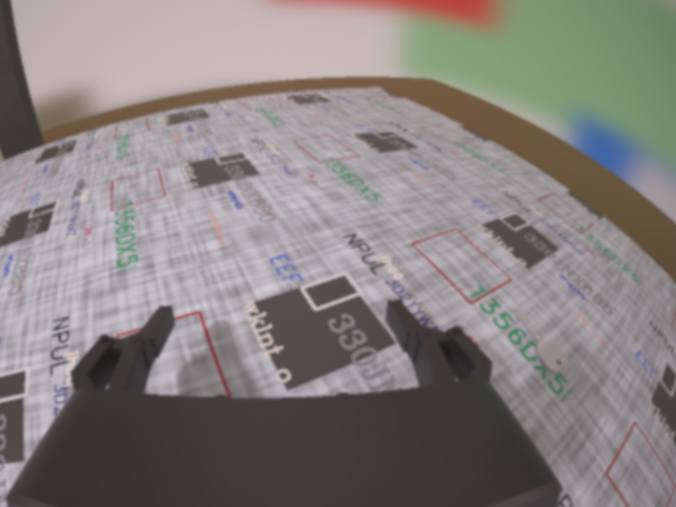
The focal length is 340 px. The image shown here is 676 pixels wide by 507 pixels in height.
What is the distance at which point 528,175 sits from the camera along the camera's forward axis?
41.9 centimetres

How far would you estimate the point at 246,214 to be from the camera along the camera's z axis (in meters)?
0.272

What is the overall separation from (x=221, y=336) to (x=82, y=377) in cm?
9.4

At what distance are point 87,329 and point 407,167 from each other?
1.139 ft

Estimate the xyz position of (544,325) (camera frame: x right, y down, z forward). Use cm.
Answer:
(15.4, 5.0, 21.4)

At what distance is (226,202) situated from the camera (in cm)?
28.4

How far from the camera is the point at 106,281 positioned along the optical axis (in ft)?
0.645

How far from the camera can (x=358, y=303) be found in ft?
0.696

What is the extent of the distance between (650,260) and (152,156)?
0.646 m

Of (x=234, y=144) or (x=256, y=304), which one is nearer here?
(x=256, y=304)

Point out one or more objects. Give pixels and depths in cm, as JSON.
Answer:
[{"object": "key", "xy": [544, 347], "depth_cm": 19.4}]

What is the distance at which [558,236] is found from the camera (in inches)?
12.12

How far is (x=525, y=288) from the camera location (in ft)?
0.790

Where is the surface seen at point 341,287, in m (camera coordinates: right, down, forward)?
(0.002, 0.022, 0.221)

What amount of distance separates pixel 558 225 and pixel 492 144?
0.222 m

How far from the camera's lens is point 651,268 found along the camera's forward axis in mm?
297

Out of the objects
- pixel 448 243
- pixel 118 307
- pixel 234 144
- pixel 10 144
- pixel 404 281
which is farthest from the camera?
pixel 10 144

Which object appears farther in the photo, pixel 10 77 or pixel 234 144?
pixel 10 77
